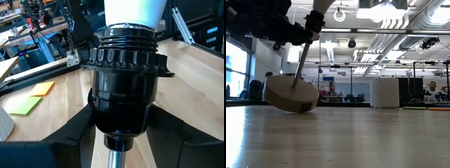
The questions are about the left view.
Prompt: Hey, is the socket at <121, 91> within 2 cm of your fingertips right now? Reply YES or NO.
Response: NO

